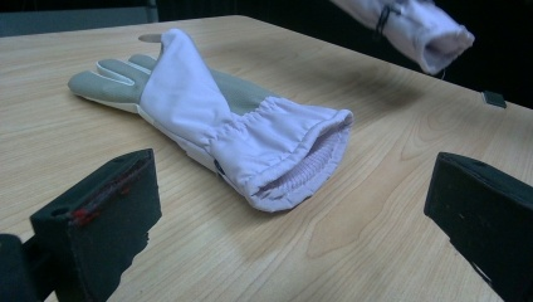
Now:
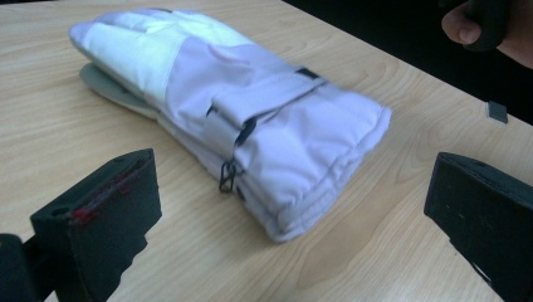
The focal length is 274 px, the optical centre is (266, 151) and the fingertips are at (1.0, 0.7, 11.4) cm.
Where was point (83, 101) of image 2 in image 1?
[78, 105]
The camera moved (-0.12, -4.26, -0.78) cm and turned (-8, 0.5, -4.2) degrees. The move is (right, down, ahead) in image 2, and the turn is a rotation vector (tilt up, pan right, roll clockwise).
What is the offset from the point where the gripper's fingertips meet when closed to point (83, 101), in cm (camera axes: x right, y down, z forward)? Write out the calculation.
In image 1: (78, 105)
Lens distortion: small
With the camera's turn undone = (78, 105) rotated by (8, -0.5, 4.2) degrees = (73, 49)
Disparity in y = 49 - 101 = -52 px
Pixels from centre = 49 - 151 = -102 px
Depth = (focal length · move down - pixels from centre · move ahead) / disparity = (274 · (-4.26) - (-102) · (-0.78)) / (-52) = (-1167.24 - 79.56) / (-52) = -1246.8 / (-52) = 24.0 cm
Right of the camera ≈ -16.2 cm
Down from the camera ≈ -4.4 cm
From the fingertips = (right, down, depth) - fingertips = (-16.2, -4.4, 24.0) - (1.0, 0.7, 11.4) = (-17.2, -5.1, 12.6) cm
If I closed now, would that point be between the fingertips? no
